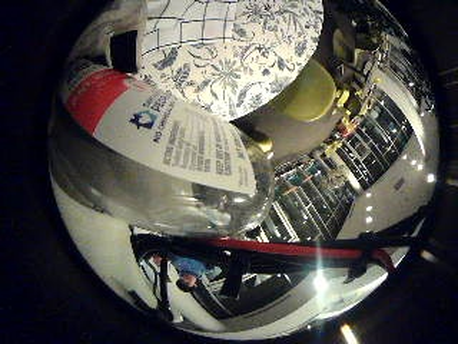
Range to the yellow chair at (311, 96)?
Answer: Estimated at 644 millimetres.
